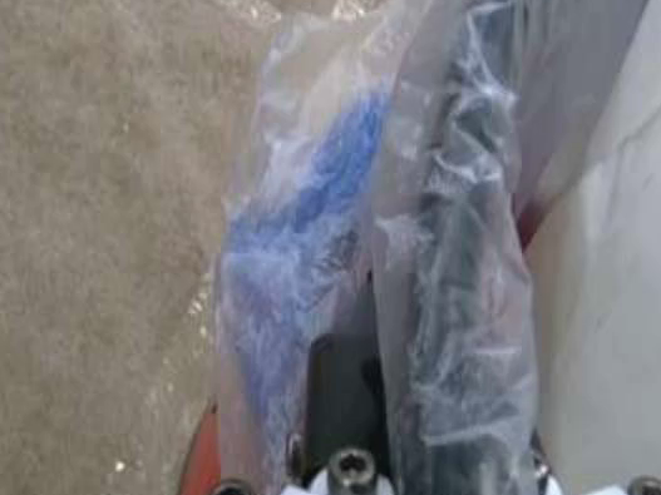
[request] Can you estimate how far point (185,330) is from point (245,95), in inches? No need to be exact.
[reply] 9 inches
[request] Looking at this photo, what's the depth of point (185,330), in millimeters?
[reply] 500 millimeters
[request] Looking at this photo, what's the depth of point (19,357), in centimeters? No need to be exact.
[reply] 45 centimeters
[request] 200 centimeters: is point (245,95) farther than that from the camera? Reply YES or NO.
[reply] NO
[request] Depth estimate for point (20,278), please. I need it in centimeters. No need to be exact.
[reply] 48 centimeters
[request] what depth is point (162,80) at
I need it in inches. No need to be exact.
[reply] 24 inches
